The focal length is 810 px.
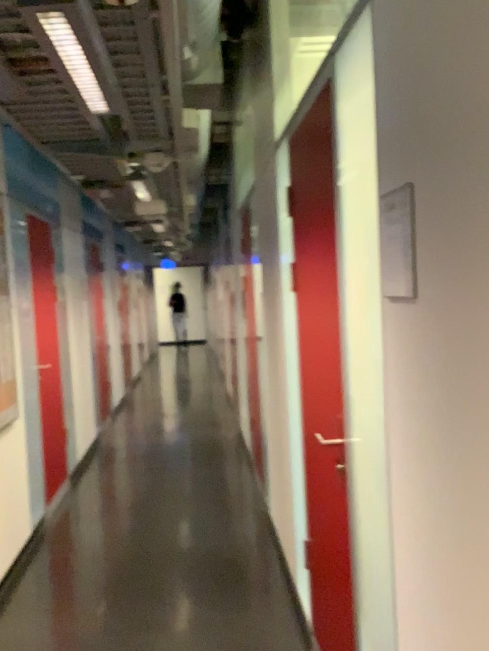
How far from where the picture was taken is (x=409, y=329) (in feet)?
5.22

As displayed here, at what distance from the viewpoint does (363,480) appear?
2.02 metres

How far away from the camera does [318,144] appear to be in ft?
8.76

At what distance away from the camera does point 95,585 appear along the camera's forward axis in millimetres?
4226

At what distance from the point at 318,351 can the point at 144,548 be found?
2323mm

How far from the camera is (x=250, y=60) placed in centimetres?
399

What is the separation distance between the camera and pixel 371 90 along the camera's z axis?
69.7 inches

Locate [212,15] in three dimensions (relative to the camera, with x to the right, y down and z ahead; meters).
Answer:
(-0.11, -1.09, 2.88)

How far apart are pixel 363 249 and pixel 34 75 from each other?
154 centimetres

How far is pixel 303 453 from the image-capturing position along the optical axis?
3.18 m

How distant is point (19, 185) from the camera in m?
4.80

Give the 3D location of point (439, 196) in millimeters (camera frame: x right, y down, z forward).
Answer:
(322, -213, 1355)

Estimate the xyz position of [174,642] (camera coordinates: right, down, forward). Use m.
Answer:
(-0.30, 1.38, 3.52)

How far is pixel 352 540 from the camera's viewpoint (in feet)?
6.98

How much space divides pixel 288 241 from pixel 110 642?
78.3 inches
